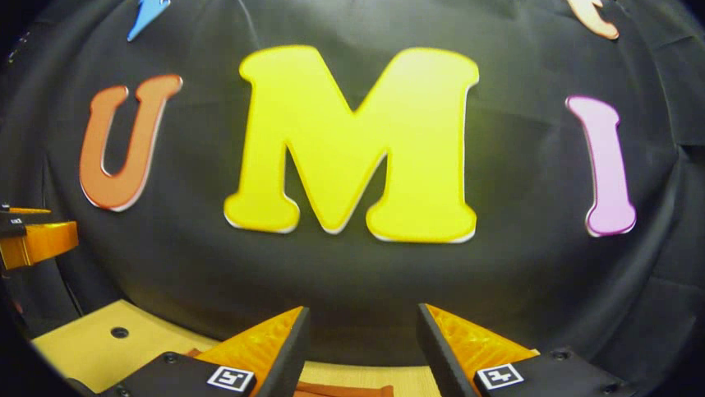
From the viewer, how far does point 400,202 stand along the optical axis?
342mm

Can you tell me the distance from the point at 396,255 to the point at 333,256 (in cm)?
8.8

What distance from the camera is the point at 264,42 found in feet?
1.157

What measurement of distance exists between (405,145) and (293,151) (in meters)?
0.152

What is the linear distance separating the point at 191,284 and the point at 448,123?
1.698 ft

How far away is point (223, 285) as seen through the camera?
0.378m

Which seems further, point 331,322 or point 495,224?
point 331,322

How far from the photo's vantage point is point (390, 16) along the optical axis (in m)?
0.348

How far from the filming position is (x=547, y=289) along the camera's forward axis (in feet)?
1.160

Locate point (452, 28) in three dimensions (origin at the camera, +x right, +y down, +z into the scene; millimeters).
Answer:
(171, -339, 344)

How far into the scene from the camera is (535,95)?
0.332 metres

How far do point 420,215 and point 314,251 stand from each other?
0.513ft

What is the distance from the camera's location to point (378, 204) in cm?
34.5

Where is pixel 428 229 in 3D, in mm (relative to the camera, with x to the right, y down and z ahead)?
(102, 48, 342)

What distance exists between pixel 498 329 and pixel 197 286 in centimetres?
55.5

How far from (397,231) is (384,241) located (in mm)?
24

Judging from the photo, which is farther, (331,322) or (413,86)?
(331,322)

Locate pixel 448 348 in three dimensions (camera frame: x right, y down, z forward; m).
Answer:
(0.039, 0.071, 0.087)

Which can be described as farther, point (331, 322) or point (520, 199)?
point (331, 322)

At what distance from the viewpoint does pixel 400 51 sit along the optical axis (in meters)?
0.340

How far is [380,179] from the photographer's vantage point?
0.342 metres
